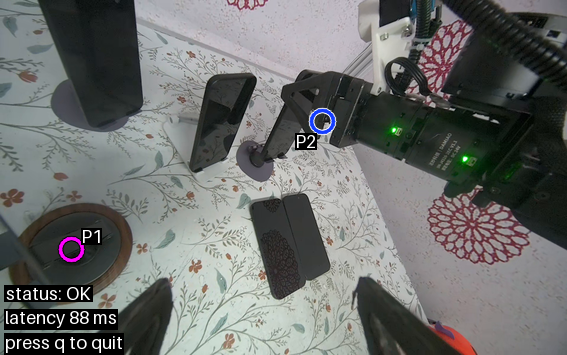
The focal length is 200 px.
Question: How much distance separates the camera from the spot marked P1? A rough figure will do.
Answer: about 18 centimeters

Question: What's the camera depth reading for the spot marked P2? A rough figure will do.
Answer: about 21 centimeters

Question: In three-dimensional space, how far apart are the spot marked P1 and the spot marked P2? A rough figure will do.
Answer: about 26 centimeters

